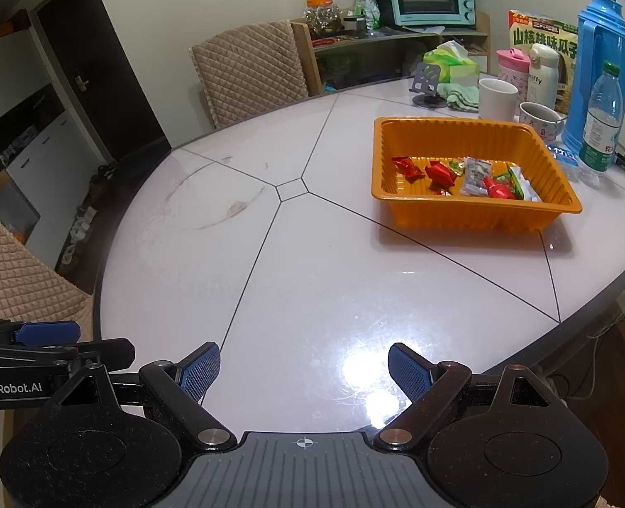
1. I'd like to know how much farther point column 235, row 136 is than point column 309, row 225 from where the camera is.
A. 8.2 cm
B. 24.8 cm
C. 17.2 cm
D. 11.9 cm
B
2. How far from the orange tray at column 471, row 217 is point column 529, row 258?
A. 5.7 cm
B. 9.4 cm
B
3. What depth would a depth sensor at the camera report for the orange tray at column 471, row 217?
A. 34.8 cm
B. 106.0 cm
C. 20.0 cm
D. 60.8 cm
A
4. What's the camera-distance offset of point column 59, row 203 beyond point column 529, row 258?
A. 154.2 cm
B. 735.6 cm
C. 336.8 cm
D. 70.6 cm
A
5. Point column 128, row 101 is how far from the camera?
A. 235.2 cm
B. 336.5 cm
A
6. Between point column 402, row 150 and point column 118, row 172, which is nearer the lens?
A. point column 118, row 172
B. point column 402, row 150
B
7. What is the distance between point column 118, row 172 and point column 309, row 225, measured point to point?
A. 293.7 cm
B. 150.8 cm
A
